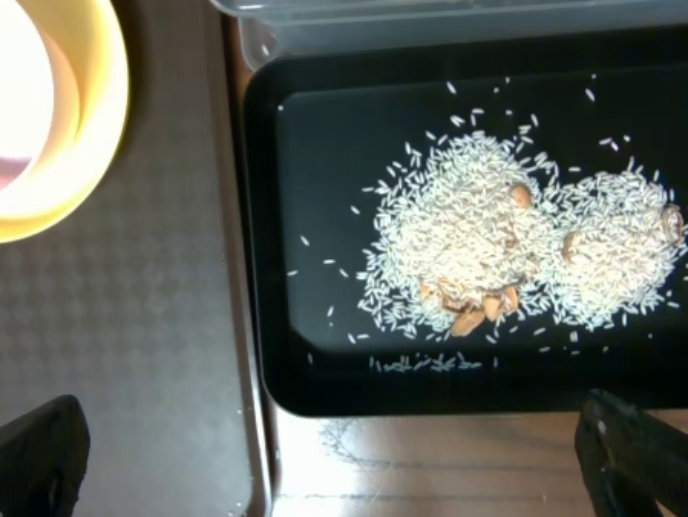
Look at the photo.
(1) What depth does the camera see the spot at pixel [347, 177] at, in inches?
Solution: ~11.3in.
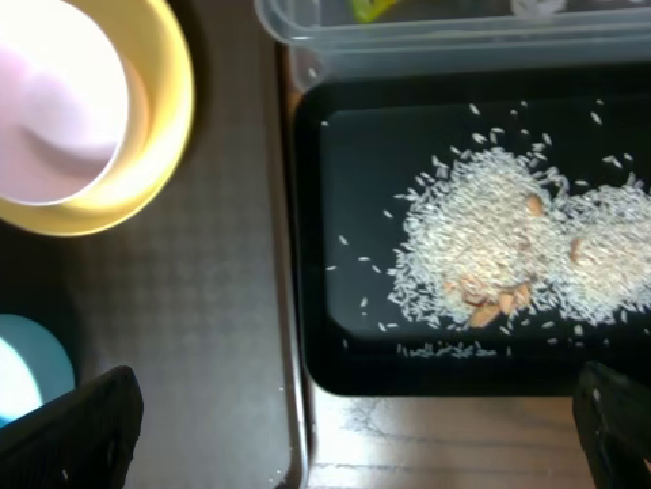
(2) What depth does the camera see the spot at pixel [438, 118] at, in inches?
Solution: ~10.9in.
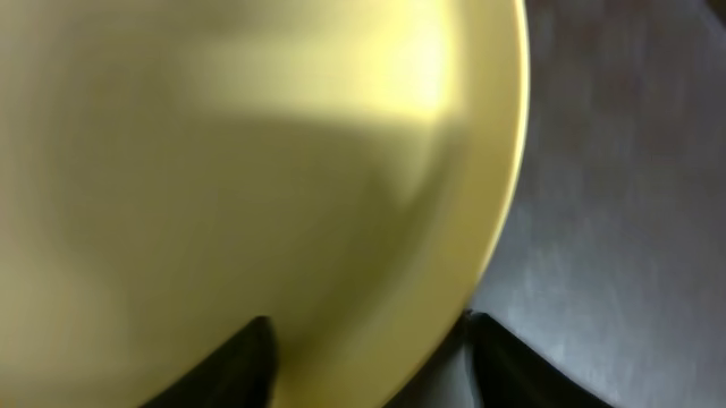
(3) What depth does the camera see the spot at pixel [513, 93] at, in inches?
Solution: ~3.1in.
